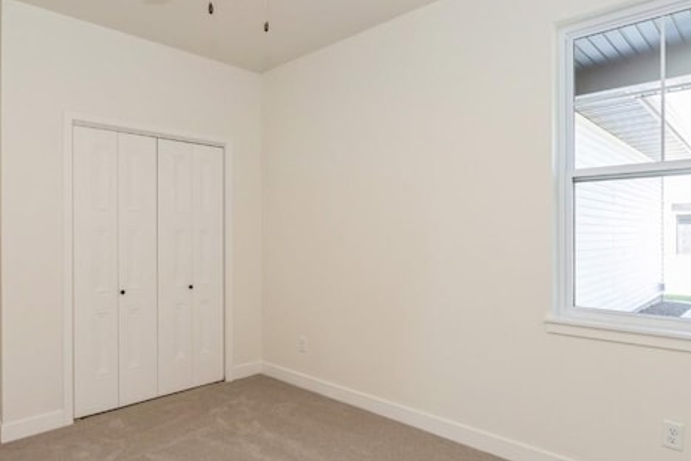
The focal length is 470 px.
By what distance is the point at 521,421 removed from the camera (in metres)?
2.78

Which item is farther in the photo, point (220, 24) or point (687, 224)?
point (220, 24)

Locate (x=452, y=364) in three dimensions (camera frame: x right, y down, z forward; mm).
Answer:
(678, 855, 3076)

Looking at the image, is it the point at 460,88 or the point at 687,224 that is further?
the point at 460,88

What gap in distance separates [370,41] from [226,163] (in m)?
1.64

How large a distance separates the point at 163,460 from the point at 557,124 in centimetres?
296

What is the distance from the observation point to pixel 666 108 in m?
2.45

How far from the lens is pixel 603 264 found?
2.66m

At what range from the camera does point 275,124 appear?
4.31 m

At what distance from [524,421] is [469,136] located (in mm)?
1703

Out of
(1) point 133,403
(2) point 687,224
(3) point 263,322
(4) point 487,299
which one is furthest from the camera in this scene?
(3) point 263,322

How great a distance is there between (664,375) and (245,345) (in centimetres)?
315

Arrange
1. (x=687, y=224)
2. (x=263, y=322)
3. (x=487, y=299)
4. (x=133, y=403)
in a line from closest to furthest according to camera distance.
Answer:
(x=687, y=224), (x=487, y=299), (x=133, y=403), (x=263, y=322)

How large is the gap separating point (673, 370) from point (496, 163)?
1.35 meters

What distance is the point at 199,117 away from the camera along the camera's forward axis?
395cm

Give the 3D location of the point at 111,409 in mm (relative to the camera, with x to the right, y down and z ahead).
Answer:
(-1737, 1323, 3427)

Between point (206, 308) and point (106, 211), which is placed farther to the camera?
point (206, 308)

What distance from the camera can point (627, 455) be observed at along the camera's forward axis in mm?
2435

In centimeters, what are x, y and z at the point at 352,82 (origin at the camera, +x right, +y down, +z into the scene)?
(5, -115, 365)

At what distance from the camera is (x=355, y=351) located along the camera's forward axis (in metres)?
3.64

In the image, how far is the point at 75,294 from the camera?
10.7 ft

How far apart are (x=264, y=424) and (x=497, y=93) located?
2.63m

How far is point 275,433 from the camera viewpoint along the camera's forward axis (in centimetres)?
311
